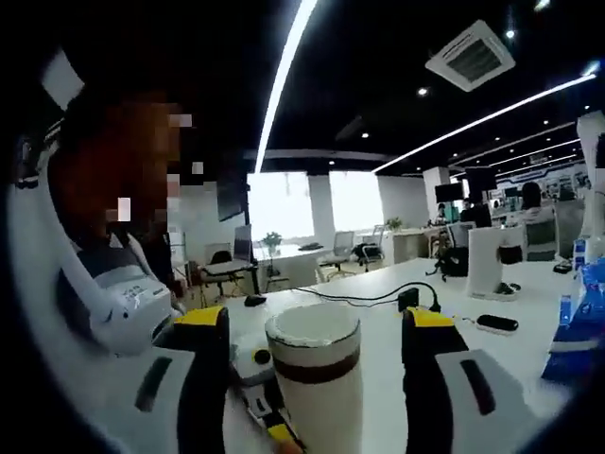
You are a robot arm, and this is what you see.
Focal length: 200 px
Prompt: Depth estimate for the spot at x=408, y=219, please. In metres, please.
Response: 5.603 metres

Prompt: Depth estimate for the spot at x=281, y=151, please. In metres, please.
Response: 4.313 metres

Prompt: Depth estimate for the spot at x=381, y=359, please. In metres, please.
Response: 0.310 metres

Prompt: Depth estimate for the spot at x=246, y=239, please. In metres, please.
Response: 1.218 metres

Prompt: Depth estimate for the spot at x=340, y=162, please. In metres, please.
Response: 5.633 metres

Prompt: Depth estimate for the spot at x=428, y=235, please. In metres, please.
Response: 3.413 metres

